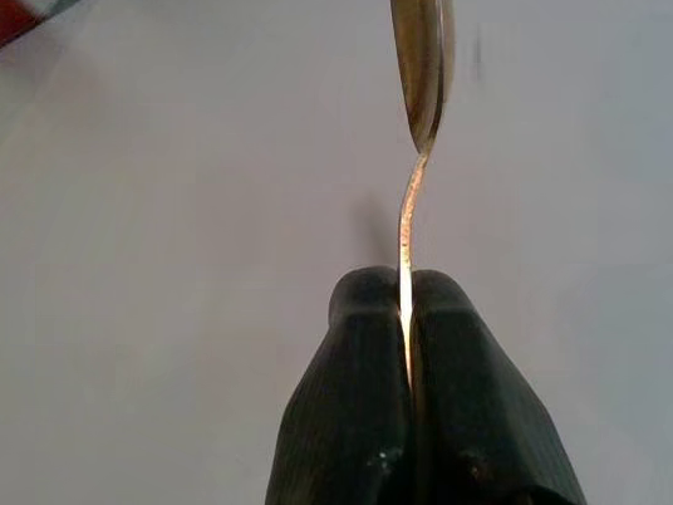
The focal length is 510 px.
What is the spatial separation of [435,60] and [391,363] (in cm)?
5.8

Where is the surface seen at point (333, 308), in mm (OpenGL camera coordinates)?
(0, -9, -85)

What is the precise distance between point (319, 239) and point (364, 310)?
0.314ft

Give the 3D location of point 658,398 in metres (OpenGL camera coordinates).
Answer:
(0.066, -0.030, -0.102)

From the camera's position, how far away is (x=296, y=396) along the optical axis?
0.228ft

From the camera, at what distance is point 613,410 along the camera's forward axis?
10.5 cm

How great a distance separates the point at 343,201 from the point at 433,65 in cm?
8.3

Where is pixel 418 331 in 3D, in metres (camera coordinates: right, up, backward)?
(0.012, -0.011, -0.073)

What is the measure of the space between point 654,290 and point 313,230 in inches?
4.04

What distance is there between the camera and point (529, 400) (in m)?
0.064

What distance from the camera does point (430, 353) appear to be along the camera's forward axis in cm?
6.9

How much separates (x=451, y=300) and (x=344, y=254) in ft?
0.275

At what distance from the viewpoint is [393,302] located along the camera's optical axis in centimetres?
7.9

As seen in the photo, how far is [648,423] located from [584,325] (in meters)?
0.024

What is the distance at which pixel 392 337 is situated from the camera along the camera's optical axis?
2.82 inches

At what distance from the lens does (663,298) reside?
0.111 metres

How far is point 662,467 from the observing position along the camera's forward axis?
9.6cm

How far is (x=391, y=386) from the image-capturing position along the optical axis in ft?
0.210
